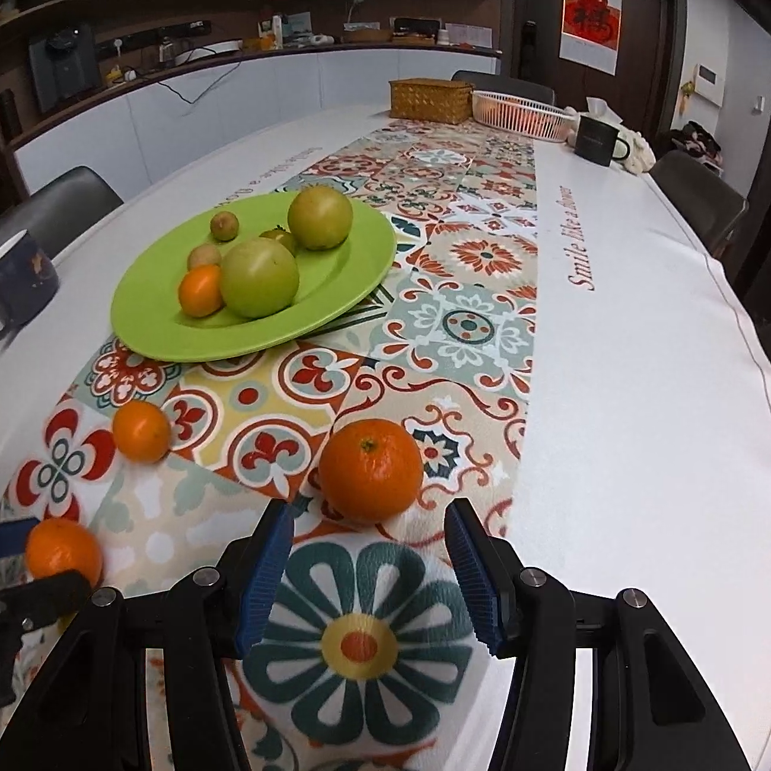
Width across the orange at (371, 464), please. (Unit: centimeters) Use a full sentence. The estimated width of the orange at (371, 464) is 3.9 centimetres.
